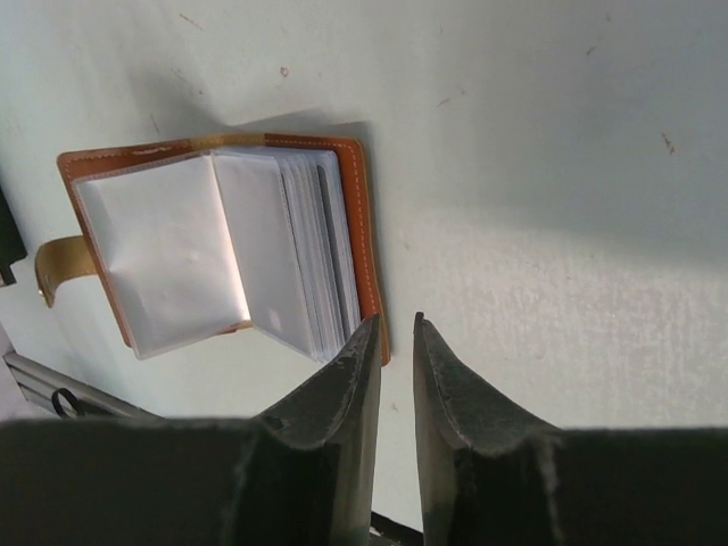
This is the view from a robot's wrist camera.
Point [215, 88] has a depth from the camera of 9 inches.
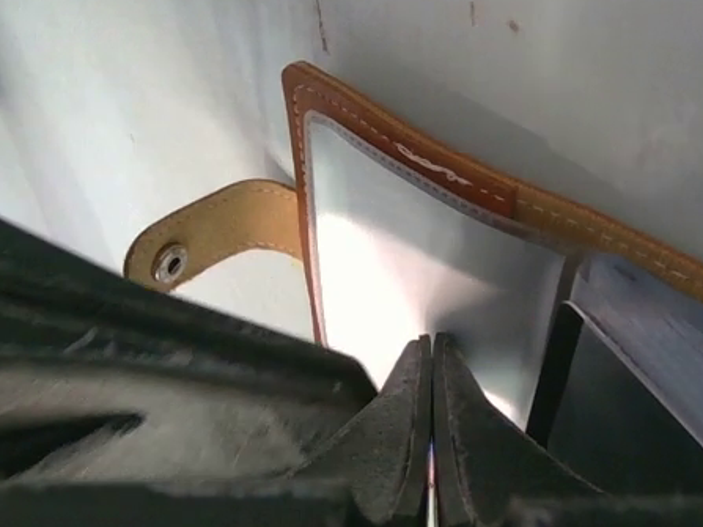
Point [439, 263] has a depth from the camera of 5 inches.
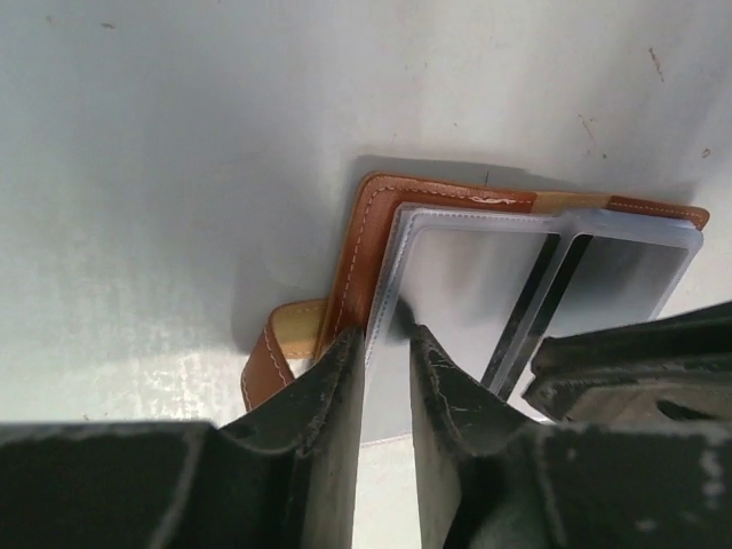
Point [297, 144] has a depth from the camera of 5 inches.
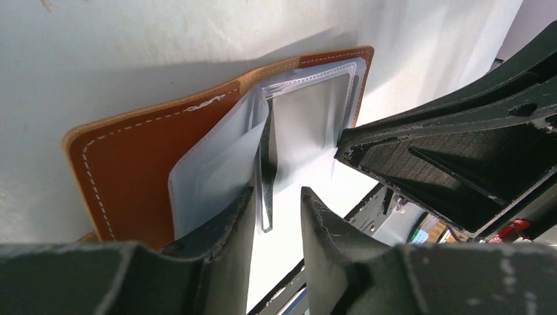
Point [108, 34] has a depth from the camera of 3 inches.
